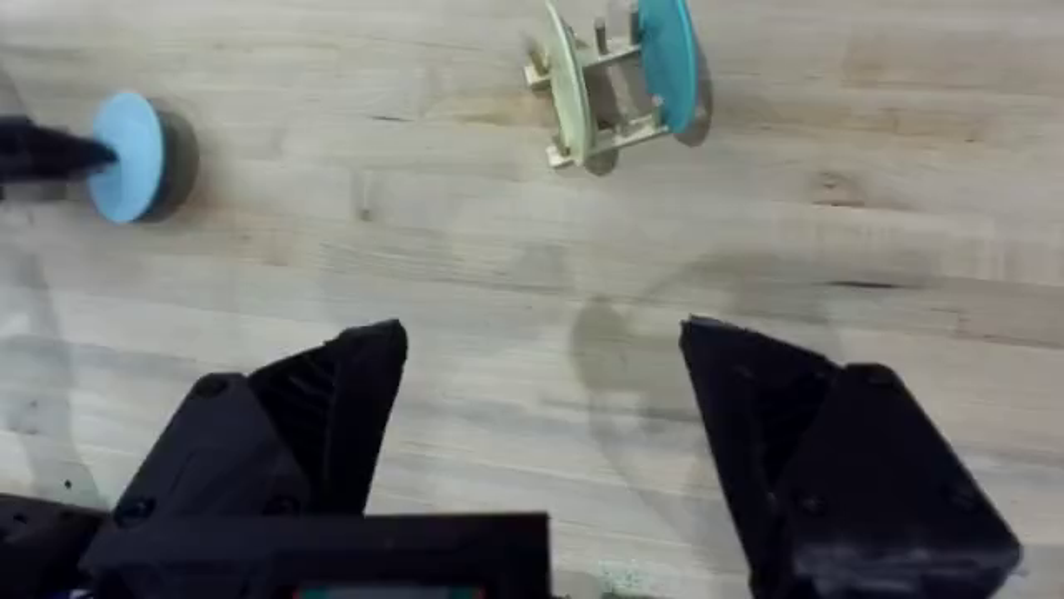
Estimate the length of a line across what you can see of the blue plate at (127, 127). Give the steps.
Physical size: about 11.5 cm
Opposite edges: (121, 222), (133, 93)
Apparent size = sqrt((133 - 121)^2 + (222 - 93)^2) = 130 px
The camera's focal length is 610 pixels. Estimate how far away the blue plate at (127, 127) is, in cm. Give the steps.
Depth = focal length * physical size / apparent size = 610 * 11.5 / 130 = 54.0 cm
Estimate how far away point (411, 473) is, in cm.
51.6
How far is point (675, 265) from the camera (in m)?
0.48
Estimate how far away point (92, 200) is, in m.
0.57
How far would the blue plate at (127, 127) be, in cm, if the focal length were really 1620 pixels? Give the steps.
Depth = focal length * physical size / apparent size = 1620 * 11.5 / 130 = 143.3 cm
